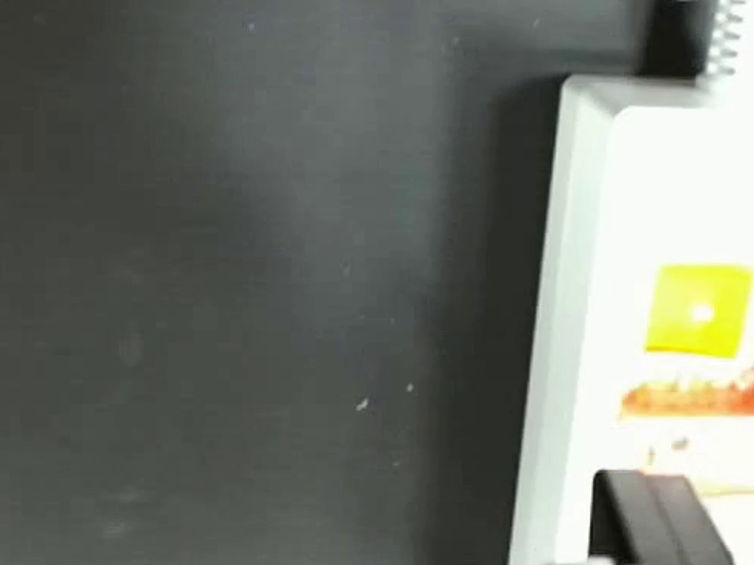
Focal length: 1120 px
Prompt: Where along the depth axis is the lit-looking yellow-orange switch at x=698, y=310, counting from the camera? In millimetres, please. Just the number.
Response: 221

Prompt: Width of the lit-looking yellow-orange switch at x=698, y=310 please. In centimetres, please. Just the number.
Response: 2

